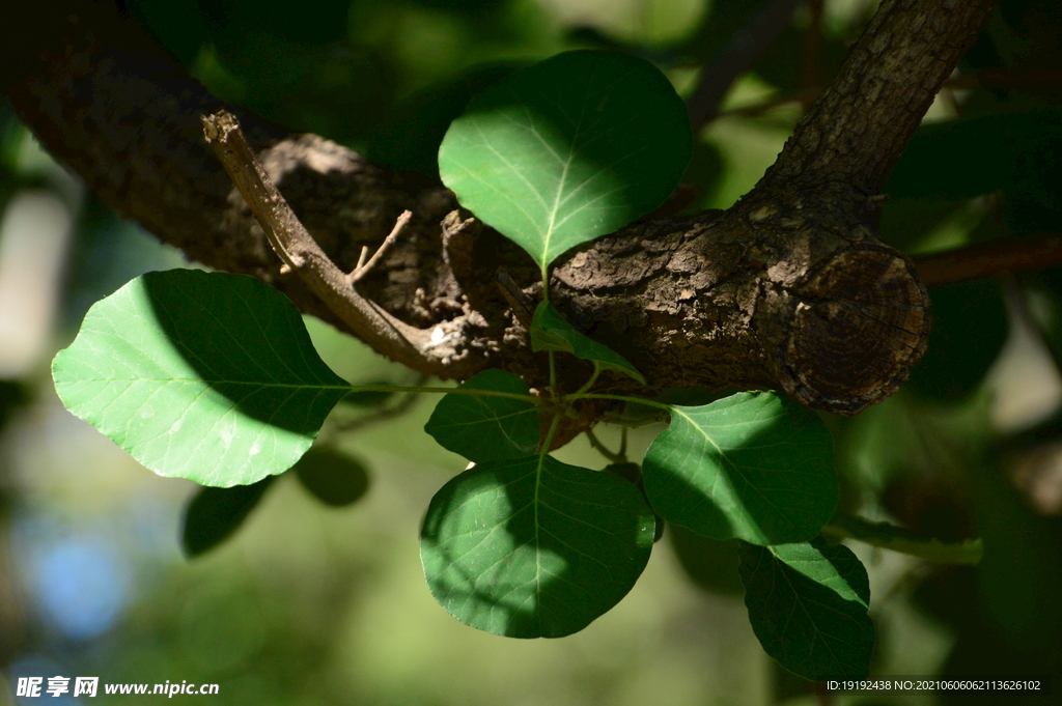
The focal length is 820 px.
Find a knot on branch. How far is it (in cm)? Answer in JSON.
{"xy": [854, 330], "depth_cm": 16.4}
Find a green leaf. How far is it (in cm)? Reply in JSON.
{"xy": [199, 376], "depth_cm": 18.1}
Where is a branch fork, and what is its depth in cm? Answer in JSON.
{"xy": [323, 266], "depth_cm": 20.8}
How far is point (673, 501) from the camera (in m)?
0.17
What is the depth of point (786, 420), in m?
0.17
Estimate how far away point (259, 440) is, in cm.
18.1
